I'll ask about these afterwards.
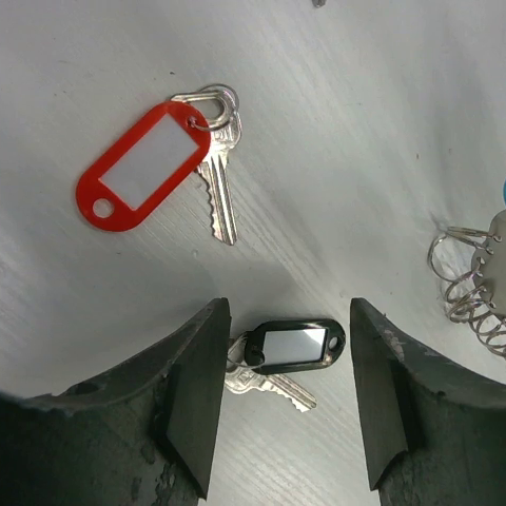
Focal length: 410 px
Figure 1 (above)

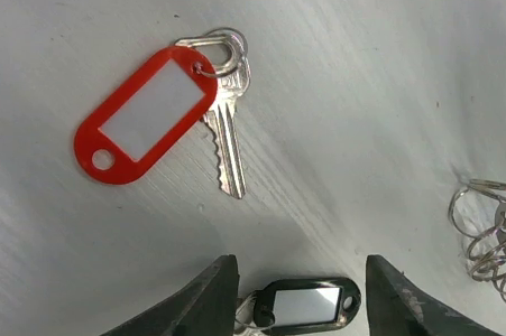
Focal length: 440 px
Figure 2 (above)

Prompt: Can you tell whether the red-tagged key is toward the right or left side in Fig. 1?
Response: left

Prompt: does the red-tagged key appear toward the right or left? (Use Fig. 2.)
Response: left

